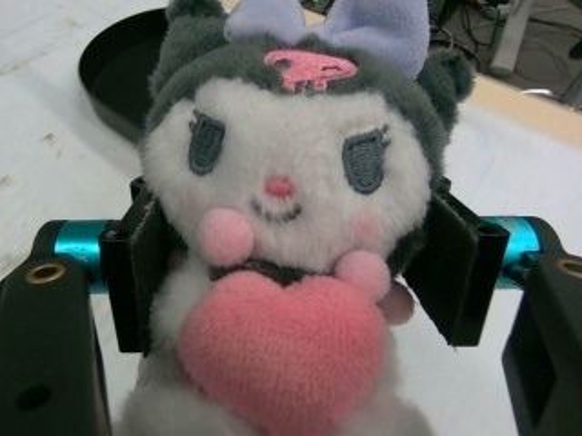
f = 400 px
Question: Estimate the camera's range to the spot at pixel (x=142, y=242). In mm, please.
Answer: 79 mm.

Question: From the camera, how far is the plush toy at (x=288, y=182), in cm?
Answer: 8.0 cm.

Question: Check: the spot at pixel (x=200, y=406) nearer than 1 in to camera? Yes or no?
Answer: No.

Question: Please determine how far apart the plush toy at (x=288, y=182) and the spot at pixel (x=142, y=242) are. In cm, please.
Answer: 3.2 cm.

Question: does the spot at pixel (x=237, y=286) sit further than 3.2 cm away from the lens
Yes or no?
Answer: Yes.

